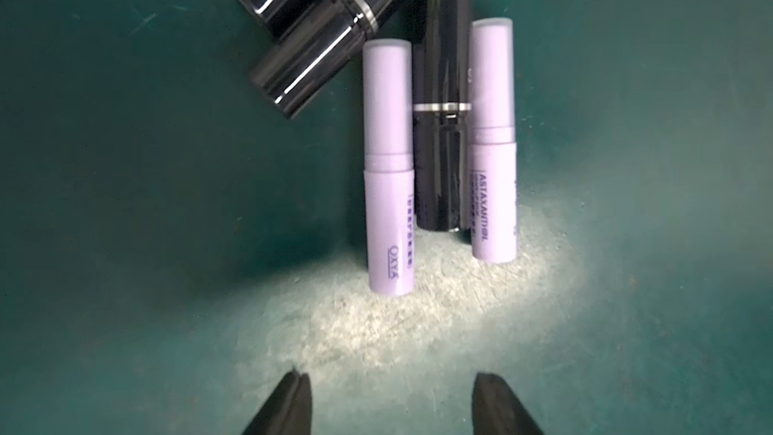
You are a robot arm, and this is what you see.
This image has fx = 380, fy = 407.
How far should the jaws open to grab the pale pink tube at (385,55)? 1.6 cm
